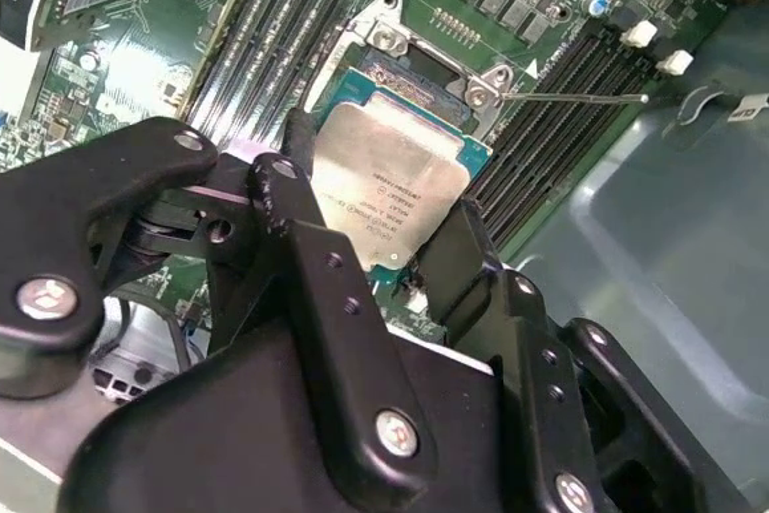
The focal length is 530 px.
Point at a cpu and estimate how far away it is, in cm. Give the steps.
Position in the image: (389, 177)
Opposite edges: (316, 135), (444, 218)
Span in the image = √((444 - 316)² + (218 - 135)²) = 153 px
True span ≈ 4.2 cm
Distance = focal length × true span / span in the image = 530 × 4.2 / 153 = 14.5 cm
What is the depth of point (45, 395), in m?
0.059
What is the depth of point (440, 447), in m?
0.072
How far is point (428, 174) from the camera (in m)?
0.140
